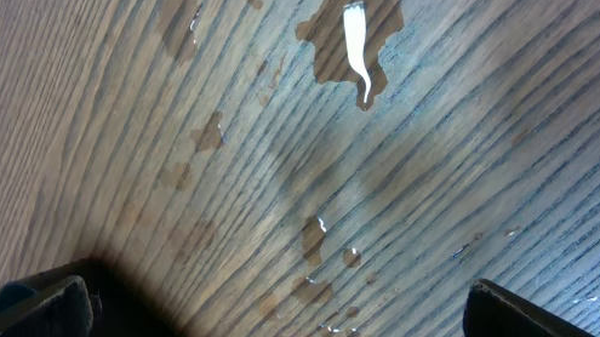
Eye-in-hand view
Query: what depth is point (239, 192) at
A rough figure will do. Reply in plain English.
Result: Point (239, 192) is at a depth of 7 inches.
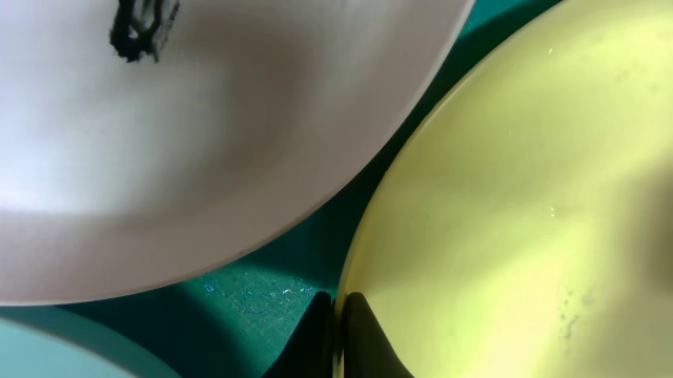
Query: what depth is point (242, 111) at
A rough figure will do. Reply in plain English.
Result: Point (242, 111) is at a depth of 3 inches.
